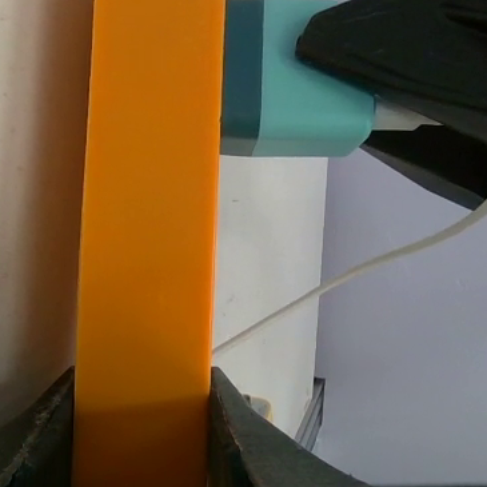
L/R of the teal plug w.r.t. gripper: Right.
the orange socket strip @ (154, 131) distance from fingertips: 7cm.
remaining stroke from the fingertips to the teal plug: 5cm.
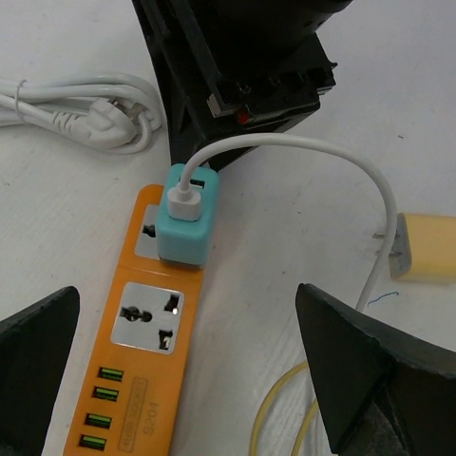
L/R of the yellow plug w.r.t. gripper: Right.
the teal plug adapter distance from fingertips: 4cm.
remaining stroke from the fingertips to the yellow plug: 6cm.
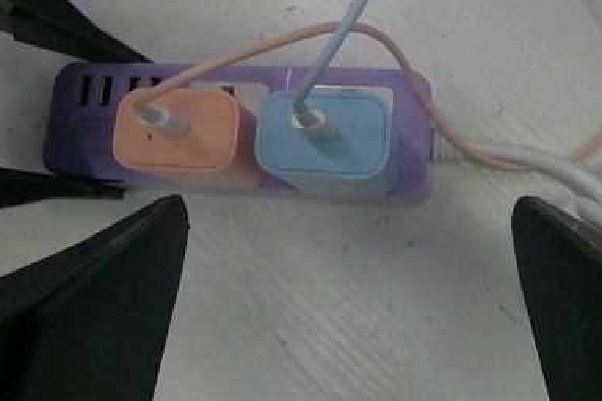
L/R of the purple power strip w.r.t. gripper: Left.
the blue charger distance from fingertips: 3cm.
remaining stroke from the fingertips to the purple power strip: 10cm.
